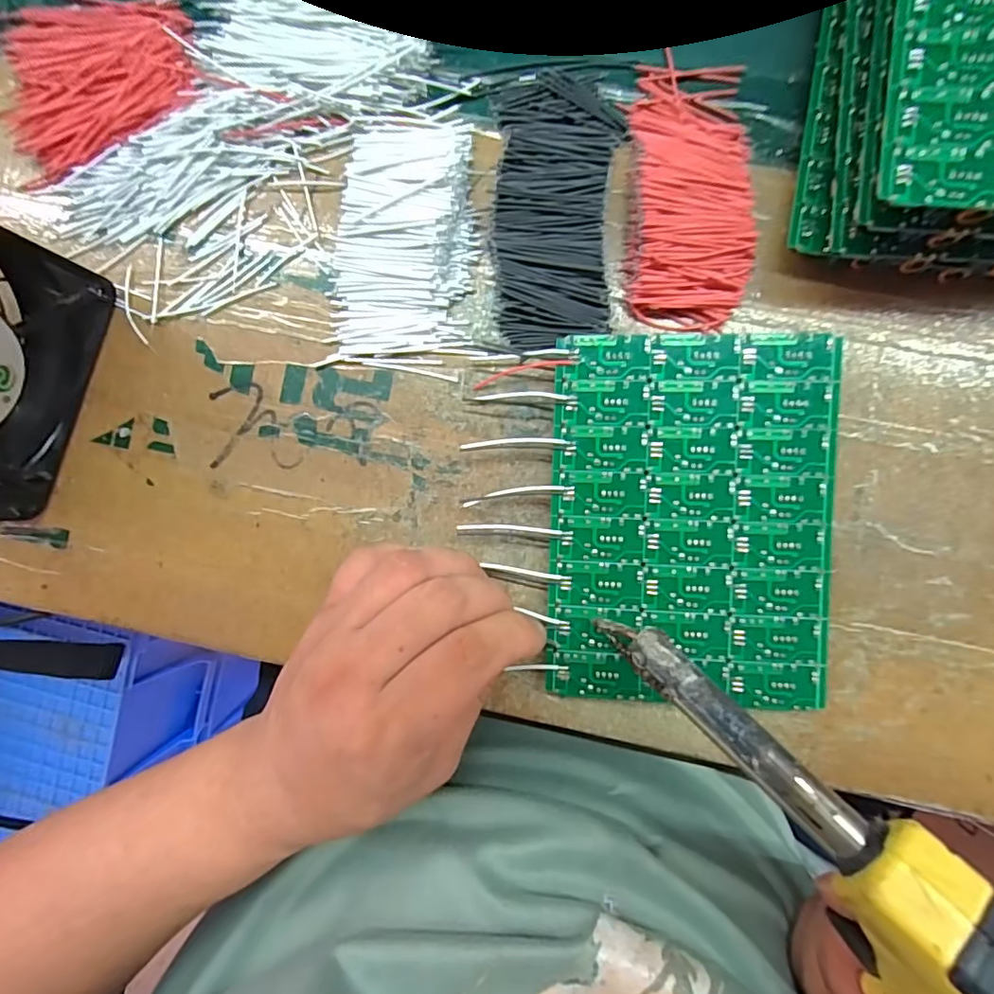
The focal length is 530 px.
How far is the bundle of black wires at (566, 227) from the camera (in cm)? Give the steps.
Edges: (563, 72), (547, 349)
True span ≈ 12.1 cm
Apparent span = sqrt((563 - 547)^2 + (349 - 72)^2) = 277 px
Distance = focal length * true span / apparent span = 530 * 12.1 / 277 = 23.2 cm
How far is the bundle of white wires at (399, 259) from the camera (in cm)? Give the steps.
Edges: (413, 123), (394, 367)
True span ≈ 10.9 cm
Apparent span = sqrt((413 - 394)^2 + (367 - 123)^2) = 245 px
Distance = focal length * true span / apparent span = 530 * 10.9 / 245 = 23.6 cm
